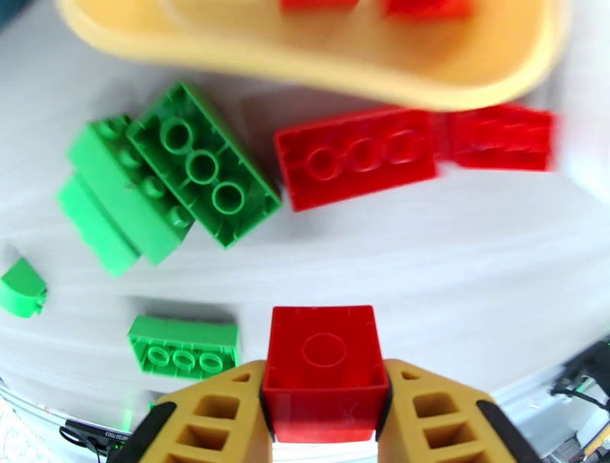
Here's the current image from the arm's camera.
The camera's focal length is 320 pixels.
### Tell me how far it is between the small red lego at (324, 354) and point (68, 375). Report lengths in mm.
255 mm

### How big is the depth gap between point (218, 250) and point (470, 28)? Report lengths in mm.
53 mm

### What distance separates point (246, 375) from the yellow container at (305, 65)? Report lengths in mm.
79 mm

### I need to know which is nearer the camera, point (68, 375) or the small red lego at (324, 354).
the small red lego at (324, 354)

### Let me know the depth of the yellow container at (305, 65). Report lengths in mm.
67 mm

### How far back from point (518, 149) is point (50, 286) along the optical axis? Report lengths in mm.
22 mm

